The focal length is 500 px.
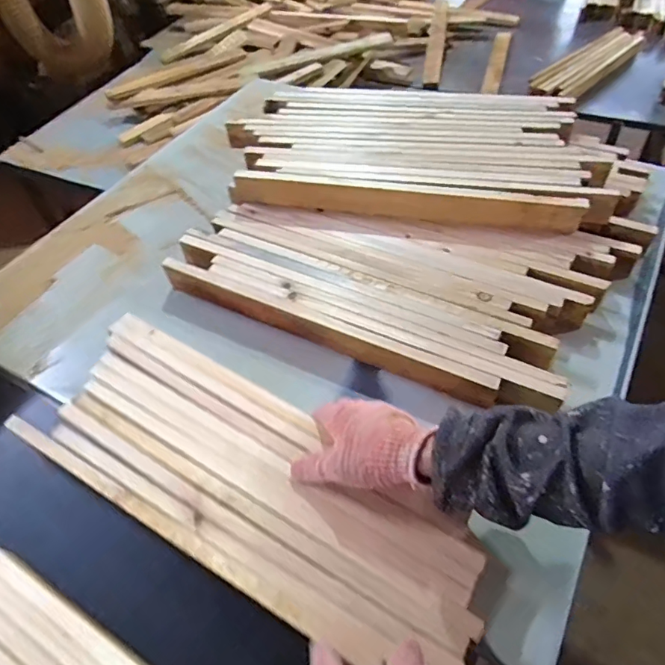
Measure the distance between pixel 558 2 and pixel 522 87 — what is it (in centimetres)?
92.1

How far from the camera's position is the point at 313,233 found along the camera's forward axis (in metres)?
0.750

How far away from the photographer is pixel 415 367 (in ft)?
1.984

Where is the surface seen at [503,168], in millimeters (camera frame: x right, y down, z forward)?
(250, -239, 726)

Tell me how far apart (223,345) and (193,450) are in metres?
0.182

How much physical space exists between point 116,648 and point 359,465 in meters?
0.269

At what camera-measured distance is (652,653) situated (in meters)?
1.244

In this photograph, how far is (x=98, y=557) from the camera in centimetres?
59.7

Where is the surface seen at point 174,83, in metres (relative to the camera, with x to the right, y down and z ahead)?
(-0.498, -0.785, 1.568)

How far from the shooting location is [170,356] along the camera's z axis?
0.616 meters

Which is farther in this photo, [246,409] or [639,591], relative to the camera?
[639,591]

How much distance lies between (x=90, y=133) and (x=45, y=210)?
0.340 metres

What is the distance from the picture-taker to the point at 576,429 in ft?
1.344

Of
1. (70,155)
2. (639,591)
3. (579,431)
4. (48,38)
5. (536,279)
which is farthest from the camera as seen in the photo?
(48,38)

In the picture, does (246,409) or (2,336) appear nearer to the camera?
(246,409)

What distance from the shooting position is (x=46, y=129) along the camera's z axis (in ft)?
5.083

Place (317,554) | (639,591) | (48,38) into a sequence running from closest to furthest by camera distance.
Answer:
(317,554), (639,591), (48,38)

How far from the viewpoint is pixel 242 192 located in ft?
2.604

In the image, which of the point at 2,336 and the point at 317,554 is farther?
the point at 2,336

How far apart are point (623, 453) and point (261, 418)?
0.352 meters

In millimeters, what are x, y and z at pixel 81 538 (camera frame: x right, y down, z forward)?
(-307, 252, 610)

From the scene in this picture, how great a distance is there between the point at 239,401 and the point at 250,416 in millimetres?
24

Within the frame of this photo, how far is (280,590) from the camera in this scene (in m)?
0.456
